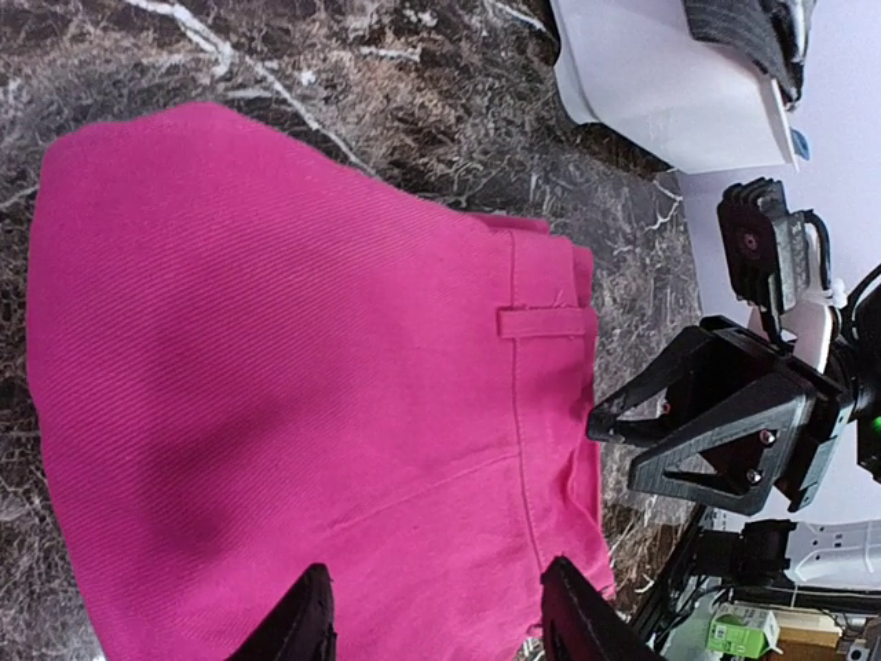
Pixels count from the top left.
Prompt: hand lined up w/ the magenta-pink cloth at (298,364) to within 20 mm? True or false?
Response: false

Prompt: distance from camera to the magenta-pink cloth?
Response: 130 mm

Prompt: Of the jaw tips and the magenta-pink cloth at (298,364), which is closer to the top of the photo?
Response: the magenta-pink cloth at (298,364)

